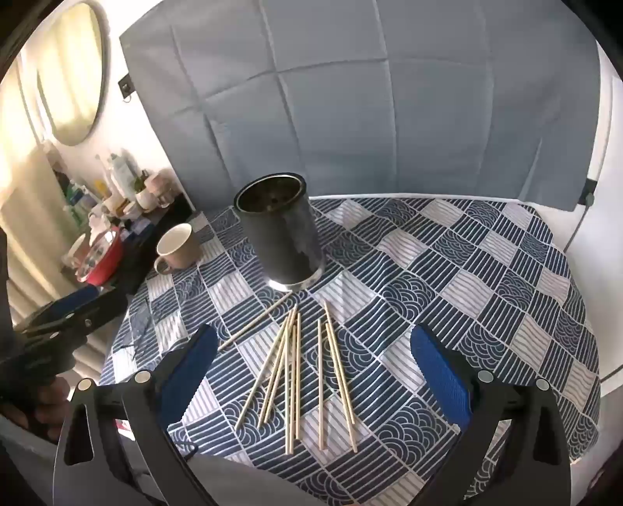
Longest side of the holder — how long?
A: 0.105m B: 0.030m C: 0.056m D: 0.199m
D
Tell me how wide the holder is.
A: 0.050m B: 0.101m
B
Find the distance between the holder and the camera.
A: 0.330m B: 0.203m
A
